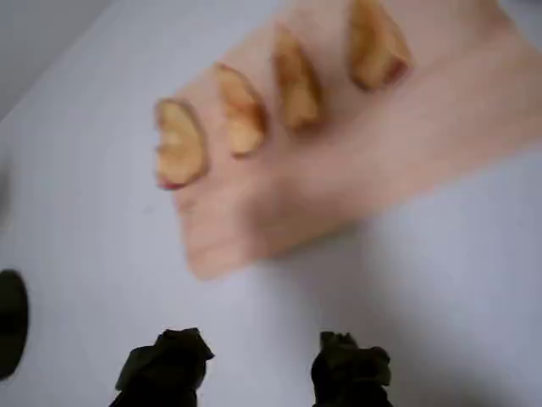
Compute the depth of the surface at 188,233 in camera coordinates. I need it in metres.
0.222 metres.
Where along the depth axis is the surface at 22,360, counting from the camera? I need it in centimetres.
32.0 centimetres.
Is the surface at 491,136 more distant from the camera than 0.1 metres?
Yes.
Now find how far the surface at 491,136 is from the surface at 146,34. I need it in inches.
12.4 inches.
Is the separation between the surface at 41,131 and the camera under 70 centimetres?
Yes.
